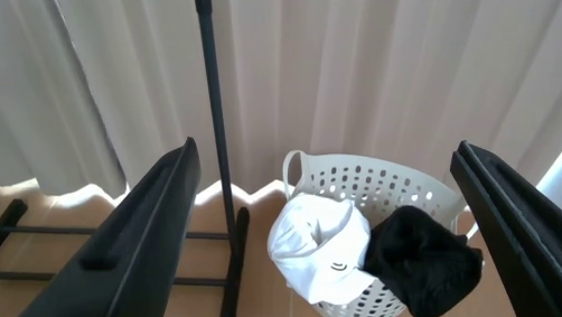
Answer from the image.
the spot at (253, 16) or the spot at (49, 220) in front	The spot at (253, 16)
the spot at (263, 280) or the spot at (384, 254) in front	The spot at (384, 254)
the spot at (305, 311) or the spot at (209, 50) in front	The spot at (209, 50)
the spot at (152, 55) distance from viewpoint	0.955 m
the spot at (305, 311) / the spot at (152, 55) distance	0.795 m
